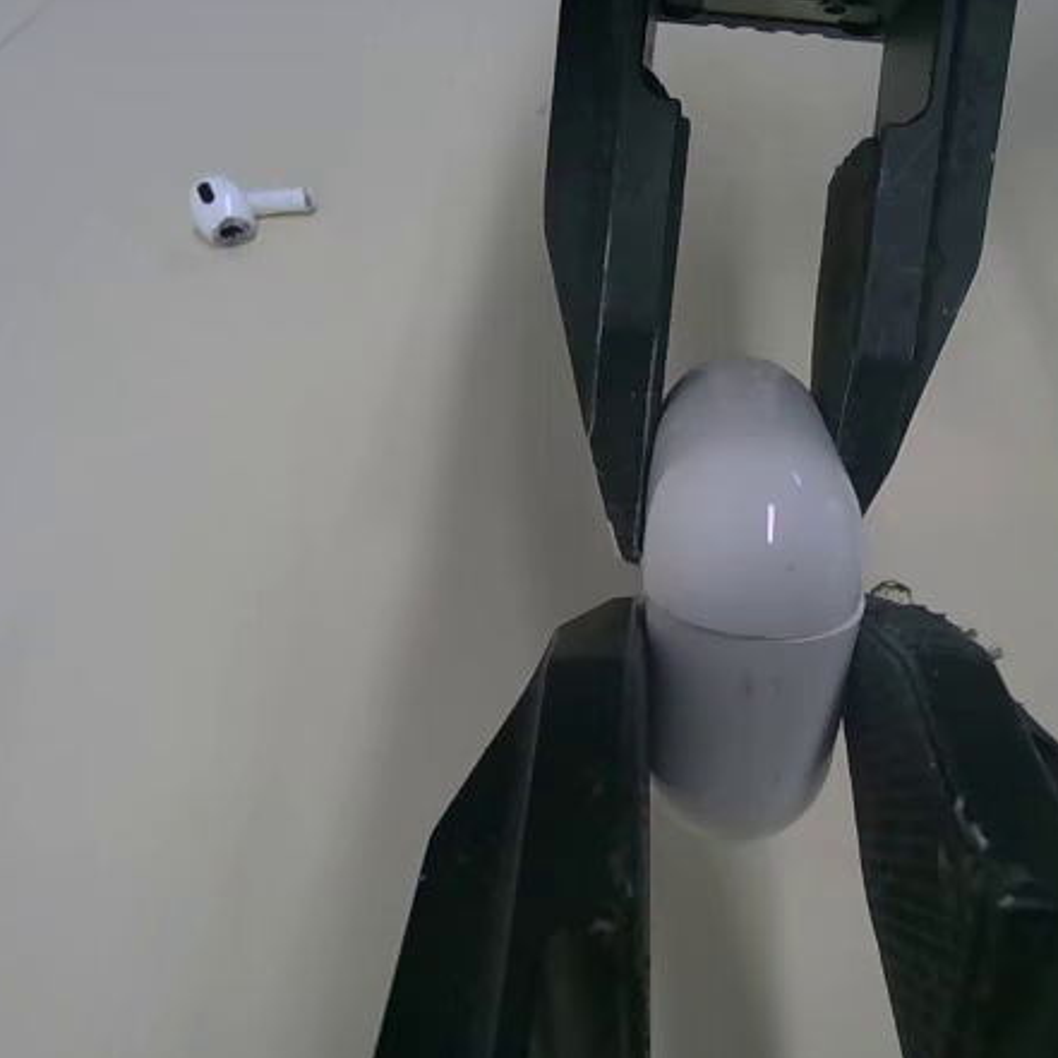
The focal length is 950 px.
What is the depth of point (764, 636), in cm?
7.6
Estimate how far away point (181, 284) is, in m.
0.240
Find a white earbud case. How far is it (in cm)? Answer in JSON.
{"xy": [747, 552], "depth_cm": 7.7}
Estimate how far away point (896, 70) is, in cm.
10.6
